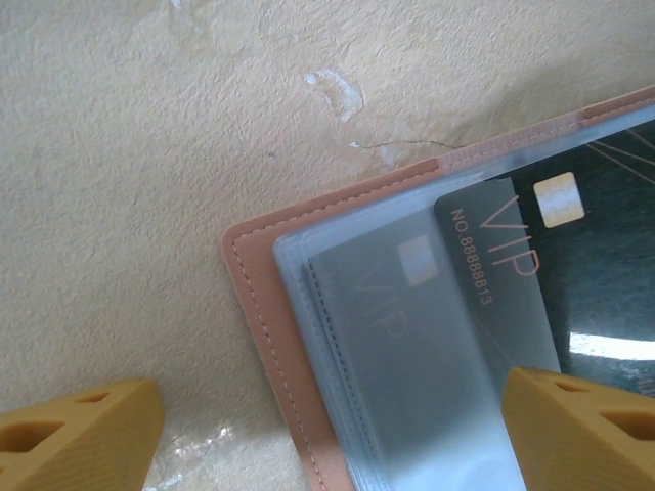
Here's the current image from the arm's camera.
Is the gripper located left or right of the card holder near [256, 307] in the camera view?

right

Which way, left or right, should the dark card near [578, 276] be dragged across the image to reach the card holder near [256, 307]?

left

